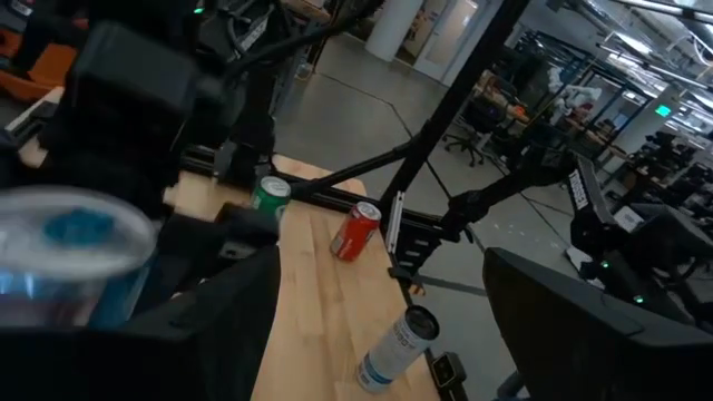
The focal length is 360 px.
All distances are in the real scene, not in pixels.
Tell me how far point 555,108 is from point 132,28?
6231 millimetres

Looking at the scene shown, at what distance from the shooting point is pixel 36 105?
0.683 meters

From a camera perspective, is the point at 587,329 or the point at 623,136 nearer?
the point at 587,329

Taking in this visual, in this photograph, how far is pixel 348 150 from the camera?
11.409 ft

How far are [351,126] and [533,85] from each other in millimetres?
3287

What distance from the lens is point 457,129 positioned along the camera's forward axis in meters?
5.745

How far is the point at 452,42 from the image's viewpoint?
6.390m

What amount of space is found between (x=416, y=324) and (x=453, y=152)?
4898mm

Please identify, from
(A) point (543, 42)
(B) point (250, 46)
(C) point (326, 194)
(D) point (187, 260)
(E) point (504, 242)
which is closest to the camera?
(D) point (187, 260)

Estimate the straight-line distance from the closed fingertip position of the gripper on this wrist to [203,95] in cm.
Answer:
13.2

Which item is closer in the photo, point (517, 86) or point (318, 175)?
point (318, 175)

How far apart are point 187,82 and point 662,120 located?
6.752m

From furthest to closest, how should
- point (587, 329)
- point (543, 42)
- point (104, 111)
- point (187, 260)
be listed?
point (543, 42)
point (187, 260)
point (104, 111)
point (587, 329)

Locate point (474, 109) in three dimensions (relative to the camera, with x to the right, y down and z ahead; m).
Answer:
(1.698, -1.387, 5.305)

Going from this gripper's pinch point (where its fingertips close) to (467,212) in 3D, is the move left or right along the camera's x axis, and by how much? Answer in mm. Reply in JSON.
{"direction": "right", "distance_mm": 292}

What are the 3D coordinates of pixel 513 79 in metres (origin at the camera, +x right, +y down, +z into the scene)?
(2.422, -1.951, 5.634)

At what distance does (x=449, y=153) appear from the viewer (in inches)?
198.80

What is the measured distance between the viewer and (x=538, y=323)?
8.2cm

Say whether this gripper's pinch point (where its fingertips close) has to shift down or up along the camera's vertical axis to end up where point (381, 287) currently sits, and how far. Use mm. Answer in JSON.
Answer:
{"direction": "down", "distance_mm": 160}

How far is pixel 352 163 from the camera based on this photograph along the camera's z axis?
332.8cm

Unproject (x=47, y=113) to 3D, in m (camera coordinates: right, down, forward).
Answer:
(-0.590, -0.172, 0.675)

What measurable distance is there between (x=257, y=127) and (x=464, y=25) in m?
6.577

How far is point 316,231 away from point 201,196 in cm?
25.2

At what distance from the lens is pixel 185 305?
2.61 inches

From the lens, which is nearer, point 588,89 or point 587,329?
point 587,329

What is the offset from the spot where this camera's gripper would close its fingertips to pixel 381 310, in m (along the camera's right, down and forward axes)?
(0.035, 0.191, 0.603)

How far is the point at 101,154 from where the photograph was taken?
0.174 m
